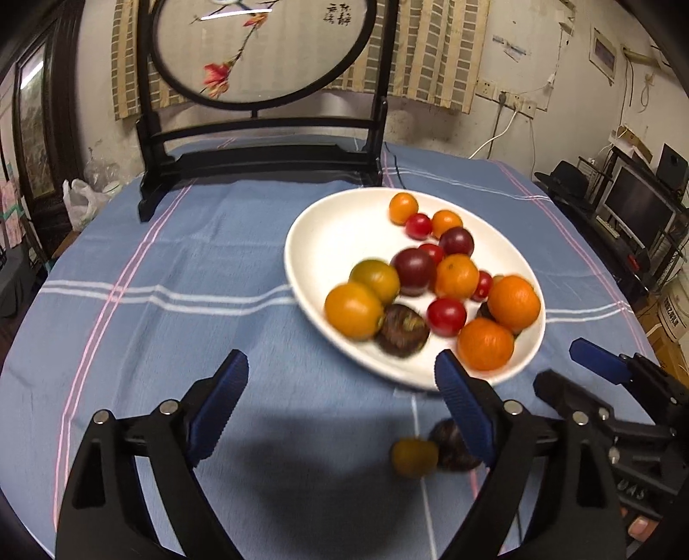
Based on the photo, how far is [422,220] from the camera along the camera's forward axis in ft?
0.901

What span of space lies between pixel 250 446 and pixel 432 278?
18.6 cm

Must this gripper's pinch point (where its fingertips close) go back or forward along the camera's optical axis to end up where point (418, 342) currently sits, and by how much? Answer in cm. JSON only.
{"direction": "forward", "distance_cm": 4.4}

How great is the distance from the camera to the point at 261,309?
0.206 meters

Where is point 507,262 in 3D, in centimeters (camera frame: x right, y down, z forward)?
(19.1, -2.3, 25.8)

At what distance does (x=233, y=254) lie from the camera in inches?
10.10

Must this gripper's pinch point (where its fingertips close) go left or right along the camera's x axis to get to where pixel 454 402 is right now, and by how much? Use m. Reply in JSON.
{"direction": "right", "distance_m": 0.045}

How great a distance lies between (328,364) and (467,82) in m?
0.998

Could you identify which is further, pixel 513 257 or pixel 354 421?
pixel 513 257

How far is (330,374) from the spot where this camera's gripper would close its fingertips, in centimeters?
5.4

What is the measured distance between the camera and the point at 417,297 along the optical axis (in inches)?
8.98

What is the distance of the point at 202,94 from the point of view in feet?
0.810

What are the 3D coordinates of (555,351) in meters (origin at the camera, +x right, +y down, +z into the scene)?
(0.219, 0.069, 0.197)

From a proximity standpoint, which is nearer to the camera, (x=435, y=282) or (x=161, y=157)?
(x=435, y=282)

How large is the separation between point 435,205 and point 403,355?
8.32 inches

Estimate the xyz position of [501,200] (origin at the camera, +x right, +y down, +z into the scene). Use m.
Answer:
(0.303, -0.156, 0.417)

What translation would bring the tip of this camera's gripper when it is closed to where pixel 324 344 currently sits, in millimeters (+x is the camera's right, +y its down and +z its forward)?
(-12, 10, 60)

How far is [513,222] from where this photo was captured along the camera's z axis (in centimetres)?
36.7

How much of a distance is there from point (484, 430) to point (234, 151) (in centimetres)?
40.0

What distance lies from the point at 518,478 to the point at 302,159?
0.389m

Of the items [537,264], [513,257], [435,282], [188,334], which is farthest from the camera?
[537,264]

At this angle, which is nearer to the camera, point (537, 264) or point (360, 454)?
point (360, 454)

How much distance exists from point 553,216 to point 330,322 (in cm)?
51.5

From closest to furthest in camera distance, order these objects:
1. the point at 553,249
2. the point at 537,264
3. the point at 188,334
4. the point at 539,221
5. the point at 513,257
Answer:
the point at 188,334
the point at 513,257
the point at 537,264
the point at 553,249
the point at 539,221

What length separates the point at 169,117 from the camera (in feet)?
2.545

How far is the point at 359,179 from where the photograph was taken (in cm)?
39.0

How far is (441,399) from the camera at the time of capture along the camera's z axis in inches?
6.62
